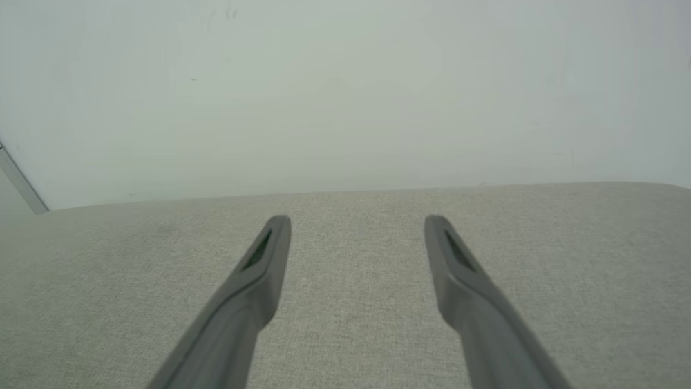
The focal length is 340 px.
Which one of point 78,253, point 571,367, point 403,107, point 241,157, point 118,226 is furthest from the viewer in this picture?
point 241,157

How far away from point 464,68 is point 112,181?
2.531 feet

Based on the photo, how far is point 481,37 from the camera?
0.51m

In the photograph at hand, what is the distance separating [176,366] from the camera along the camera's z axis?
0.06m

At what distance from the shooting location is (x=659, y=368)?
0.690 feet

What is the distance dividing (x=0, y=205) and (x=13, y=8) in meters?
0.44

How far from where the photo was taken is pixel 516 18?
485 millimetres

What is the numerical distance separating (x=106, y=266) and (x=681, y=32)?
0.84m

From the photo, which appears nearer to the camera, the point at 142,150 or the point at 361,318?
the point at 361,318

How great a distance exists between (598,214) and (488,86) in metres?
0.27

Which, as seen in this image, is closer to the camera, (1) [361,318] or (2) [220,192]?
(1) [361,318]

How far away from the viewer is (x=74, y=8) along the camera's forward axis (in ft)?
1.91

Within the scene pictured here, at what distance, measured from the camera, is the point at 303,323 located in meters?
0.28

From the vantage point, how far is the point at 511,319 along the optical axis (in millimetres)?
69

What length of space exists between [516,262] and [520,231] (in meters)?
0.05

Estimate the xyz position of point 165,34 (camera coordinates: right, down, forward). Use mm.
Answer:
(-307, -273, 581)

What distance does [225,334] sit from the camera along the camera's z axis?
0.07m

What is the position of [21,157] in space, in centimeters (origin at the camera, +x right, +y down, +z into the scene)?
(-76.0, -8.6, 77.6)

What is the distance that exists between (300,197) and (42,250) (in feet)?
1.20

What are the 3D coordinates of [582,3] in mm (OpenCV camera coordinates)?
(335, -271, 464)

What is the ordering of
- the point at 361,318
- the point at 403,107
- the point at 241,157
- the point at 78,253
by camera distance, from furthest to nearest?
the point at 241,157
the point at 403,107
the point at 78,253
the point at 361,318

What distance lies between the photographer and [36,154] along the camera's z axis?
76.4 cm
